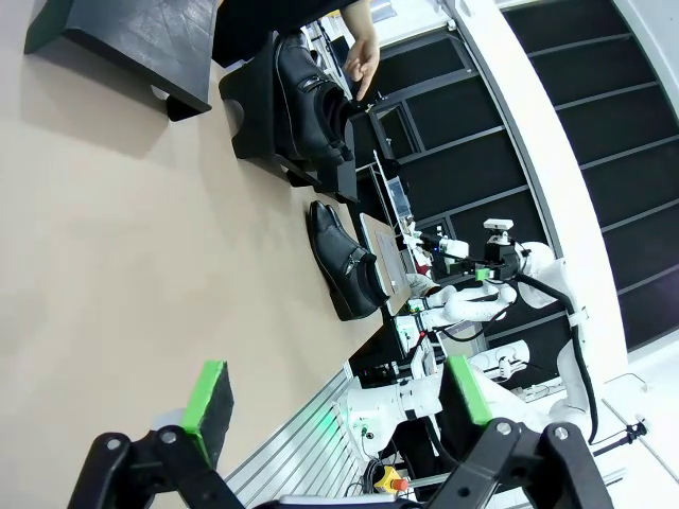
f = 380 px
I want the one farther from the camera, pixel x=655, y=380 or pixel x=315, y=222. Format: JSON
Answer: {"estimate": "pixel x=655, y=380"}
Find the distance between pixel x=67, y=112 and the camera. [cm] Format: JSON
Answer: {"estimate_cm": 26}
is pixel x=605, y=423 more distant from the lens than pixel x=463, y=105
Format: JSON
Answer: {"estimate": false}
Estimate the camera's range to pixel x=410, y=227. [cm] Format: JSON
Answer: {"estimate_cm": 465}
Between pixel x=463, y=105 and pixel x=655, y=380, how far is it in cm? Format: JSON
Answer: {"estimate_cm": 417}
